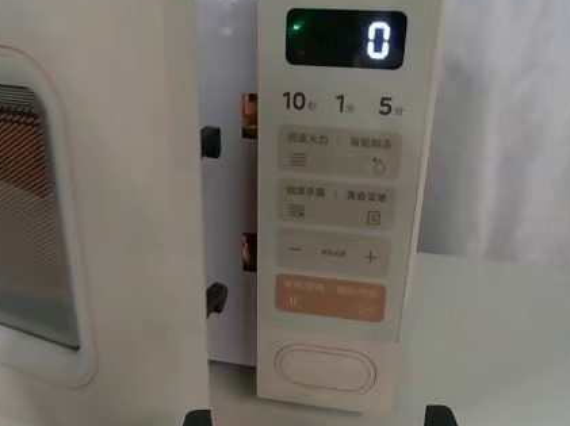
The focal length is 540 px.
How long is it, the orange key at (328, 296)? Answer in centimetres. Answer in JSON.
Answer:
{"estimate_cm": 5.8}
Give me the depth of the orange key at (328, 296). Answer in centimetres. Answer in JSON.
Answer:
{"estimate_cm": 28.5}
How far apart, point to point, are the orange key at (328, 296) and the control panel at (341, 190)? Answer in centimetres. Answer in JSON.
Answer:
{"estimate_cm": 6.0}
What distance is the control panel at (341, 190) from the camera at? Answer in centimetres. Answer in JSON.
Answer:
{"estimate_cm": 26.1}
